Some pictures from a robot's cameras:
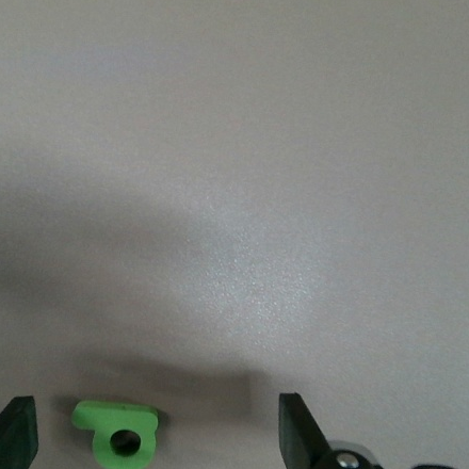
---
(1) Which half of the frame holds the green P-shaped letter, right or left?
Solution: left
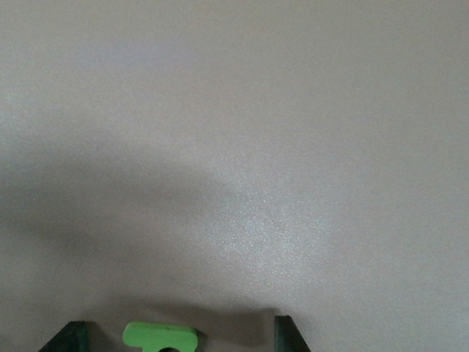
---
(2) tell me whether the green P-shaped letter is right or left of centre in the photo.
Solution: left
